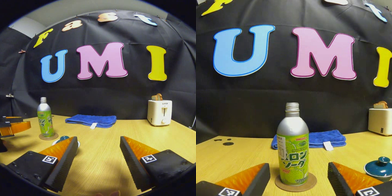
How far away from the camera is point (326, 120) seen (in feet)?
1.91

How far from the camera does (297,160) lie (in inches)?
7.80

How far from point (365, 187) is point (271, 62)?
0.58 meters

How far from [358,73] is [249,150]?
2.237 feet

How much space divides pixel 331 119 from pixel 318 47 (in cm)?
42.0

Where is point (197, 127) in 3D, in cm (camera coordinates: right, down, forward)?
(-53.1, 16.5, 49.5)

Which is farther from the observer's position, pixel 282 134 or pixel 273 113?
pixel 273 113

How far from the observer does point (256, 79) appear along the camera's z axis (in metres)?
0.54

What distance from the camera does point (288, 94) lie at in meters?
0.56

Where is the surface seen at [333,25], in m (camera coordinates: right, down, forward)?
(0.225, -0.501, 0.580)

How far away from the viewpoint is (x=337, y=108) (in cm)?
59.0

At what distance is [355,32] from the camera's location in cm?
59.8

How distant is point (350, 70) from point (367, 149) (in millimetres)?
445

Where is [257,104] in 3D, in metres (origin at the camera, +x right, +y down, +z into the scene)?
(-0.170, 0.032, 0.546)

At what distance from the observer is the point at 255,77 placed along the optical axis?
54.1 cm

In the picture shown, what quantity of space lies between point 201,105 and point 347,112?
2.539 feet

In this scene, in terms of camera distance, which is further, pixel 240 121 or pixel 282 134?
pixel 240 121

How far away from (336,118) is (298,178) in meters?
0.45

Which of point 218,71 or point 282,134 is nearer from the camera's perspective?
point 282,134

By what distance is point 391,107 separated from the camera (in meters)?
0.61

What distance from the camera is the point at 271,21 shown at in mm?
542
